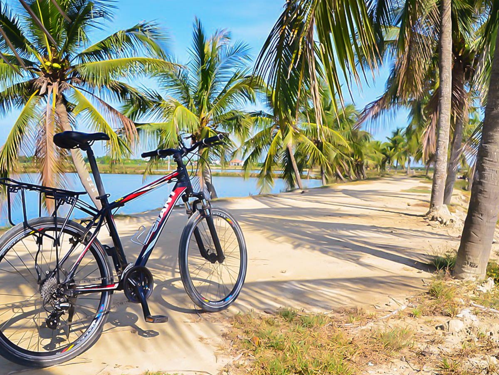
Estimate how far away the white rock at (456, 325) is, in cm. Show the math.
Opposite edges: (447, 325), (464, 325)
Physical size ≈ 13.0 cm
Apparent size = 464 - 447 = 17 px
Focal length ≈ 410 px
Depth = focal length · physical size / apparent size = 410 · 13.0 / 17 = 313.5 cm
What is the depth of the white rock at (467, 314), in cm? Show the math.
Opposite edges: (458, 313), (478, 320)
Physical size ≈ 17.1 cm
Apparent size = √((478 - 458)² + (320 - 313)²) = 21 px
Depth = focal length · physical size / apparent size = 410 · 17.1 / 21 = 333.9 cm
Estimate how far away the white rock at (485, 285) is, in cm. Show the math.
Opposite edges: (477, 290), (492, 279)
Physical size ≈ 18.9 cm
Apparent size = √((492 - 477)² + (290 - 279)²) = 19 px
Depth = focal length · physical size / apparent size = 410 · 18.9 / 19 = 407.8 cm
